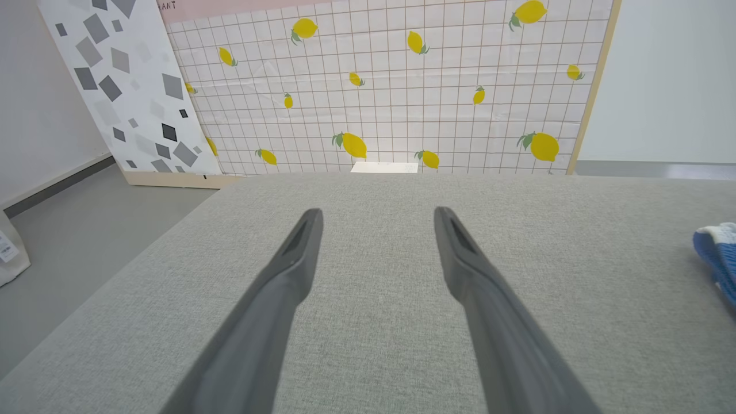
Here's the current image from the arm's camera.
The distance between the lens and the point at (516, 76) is 0.758 m.
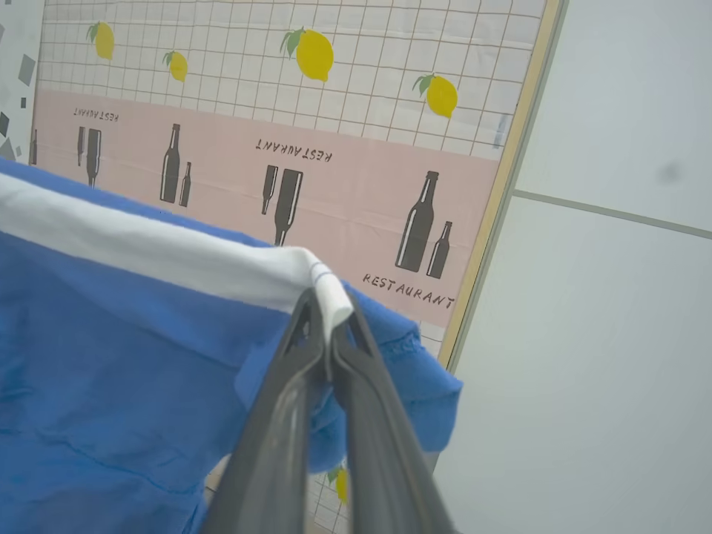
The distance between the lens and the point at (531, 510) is 0.870 m.
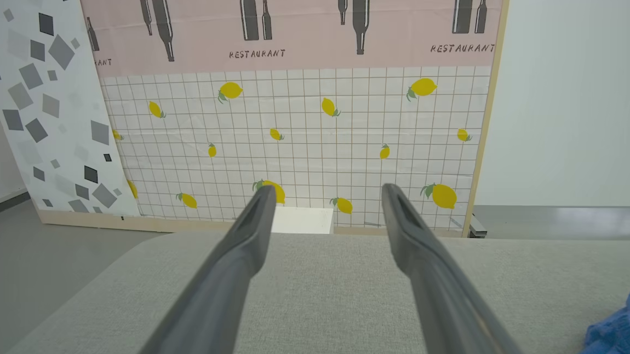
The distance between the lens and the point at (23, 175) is 1.133 m.
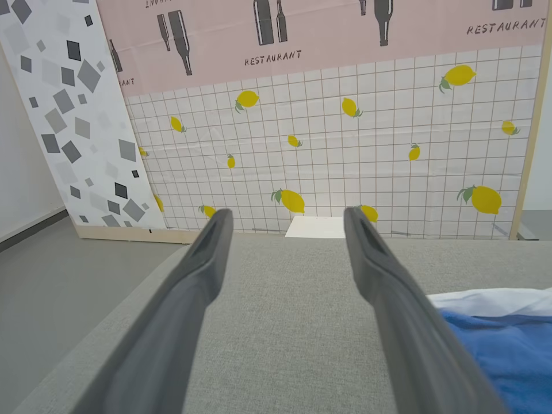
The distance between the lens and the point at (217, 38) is 0.820 m.
